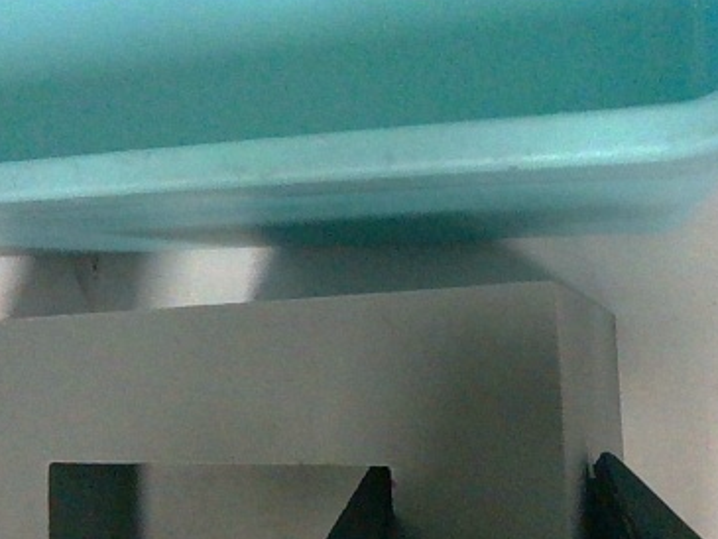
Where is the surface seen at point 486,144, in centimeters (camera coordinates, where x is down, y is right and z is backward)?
(-1.2, 1.2, -7.6)

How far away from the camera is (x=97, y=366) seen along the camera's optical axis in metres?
0.102

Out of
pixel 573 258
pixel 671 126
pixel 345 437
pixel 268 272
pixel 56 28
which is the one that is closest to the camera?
pixel 671 126

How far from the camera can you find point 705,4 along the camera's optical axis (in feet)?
0.521

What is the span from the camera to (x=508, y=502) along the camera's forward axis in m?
0.083

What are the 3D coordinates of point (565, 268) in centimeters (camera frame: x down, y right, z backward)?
(0.0, 4.6, -17.1)

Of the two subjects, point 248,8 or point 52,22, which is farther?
point 52,22

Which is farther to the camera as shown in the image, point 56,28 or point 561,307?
point 56,28

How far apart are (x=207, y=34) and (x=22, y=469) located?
13.3cm

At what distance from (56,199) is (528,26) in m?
0.117

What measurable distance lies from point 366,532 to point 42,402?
4.8cm

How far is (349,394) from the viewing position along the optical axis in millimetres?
90

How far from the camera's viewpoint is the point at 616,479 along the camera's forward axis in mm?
94

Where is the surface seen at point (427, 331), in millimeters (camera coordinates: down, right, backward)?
(7, 8, -88)

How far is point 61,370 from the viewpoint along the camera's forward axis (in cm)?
10.3

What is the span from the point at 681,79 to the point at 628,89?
0.011 meters

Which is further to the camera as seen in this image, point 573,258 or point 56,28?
point 56,28

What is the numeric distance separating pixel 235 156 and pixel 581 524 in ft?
0.188

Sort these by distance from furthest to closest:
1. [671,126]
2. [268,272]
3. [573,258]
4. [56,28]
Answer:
[56,28] → [268,272] → [573,258] → [671,126]

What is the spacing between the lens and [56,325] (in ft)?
0.342

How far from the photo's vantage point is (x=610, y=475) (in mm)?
94

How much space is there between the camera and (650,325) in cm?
16.4

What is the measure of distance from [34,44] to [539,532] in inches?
7.92
